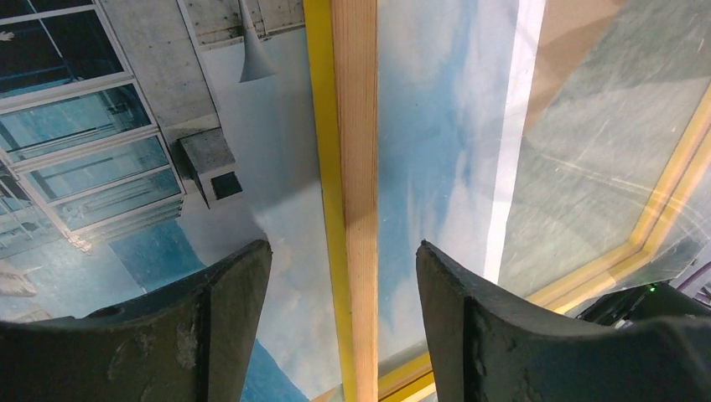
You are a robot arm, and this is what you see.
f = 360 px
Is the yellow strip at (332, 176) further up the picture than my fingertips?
yes
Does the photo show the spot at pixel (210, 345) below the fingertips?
yes
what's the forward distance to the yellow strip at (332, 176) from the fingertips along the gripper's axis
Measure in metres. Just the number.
0.018
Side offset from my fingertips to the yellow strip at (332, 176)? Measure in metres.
0.003 left
